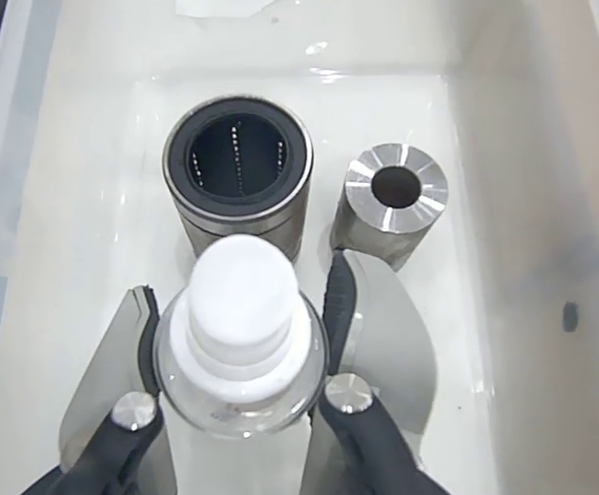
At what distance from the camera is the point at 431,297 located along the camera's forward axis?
0.720 feet

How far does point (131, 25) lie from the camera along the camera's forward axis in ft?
0.76

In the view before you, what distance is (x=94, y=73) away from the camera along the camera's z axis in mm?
238

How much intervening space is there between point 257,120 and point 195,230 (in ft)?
0.15

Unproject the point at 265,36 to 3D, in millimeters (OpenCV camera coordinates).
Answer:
(-18, -105, 243)

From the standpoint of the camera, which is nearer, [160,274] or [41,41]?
[41,41]

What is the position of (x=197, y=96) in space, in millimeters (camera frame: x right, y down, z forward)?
(-56, -81, 257)

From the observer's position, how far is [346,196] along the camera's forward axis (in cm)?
18.1

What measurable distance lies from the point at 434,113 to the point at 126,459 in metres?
0.23

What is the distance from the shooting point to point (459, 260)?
0.744 feet

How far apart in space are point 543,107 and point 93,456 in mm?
186

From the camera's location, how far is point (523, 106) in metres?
0.20

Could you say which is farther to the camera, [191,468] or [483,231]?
[483,231]

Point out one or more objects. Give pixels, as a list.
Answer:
- white plug [242, 276]

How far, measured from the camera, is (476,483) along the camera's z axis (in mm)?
189

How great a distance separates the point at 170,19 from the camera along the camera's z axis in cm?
23.0

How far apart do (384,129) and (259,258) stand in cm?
18.5

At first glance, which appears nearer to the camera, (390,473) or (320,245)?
(390,473)
